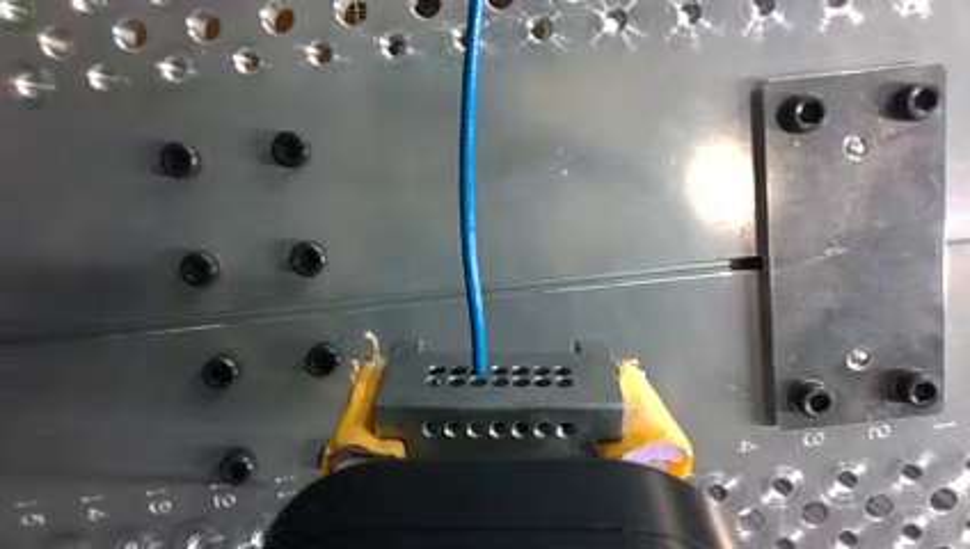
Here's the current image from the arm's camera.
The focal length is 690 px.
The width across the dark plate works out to 0.051 m.
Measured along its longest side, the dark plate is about 0.099 m.
